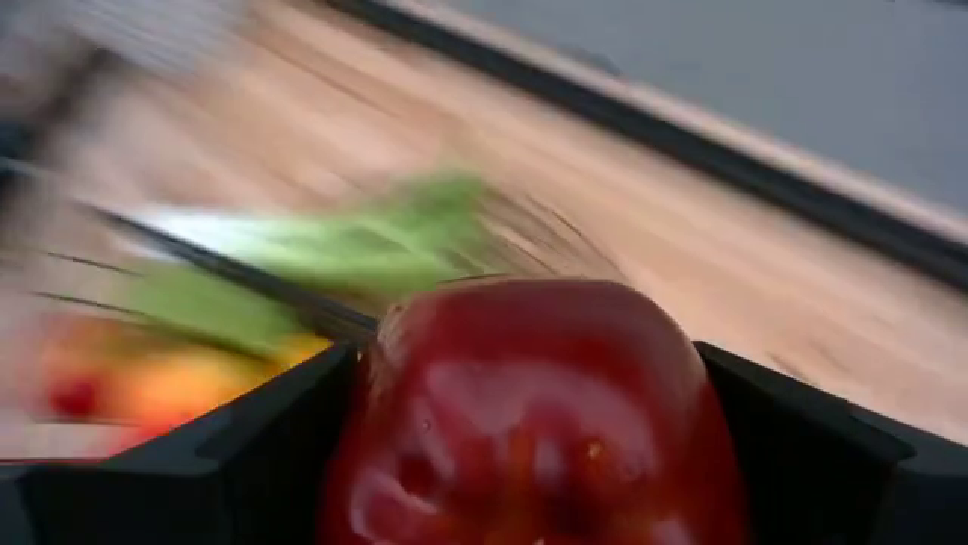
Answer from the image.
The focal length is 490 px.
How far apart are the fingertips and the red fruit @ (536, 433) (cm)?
4.4 centimeters

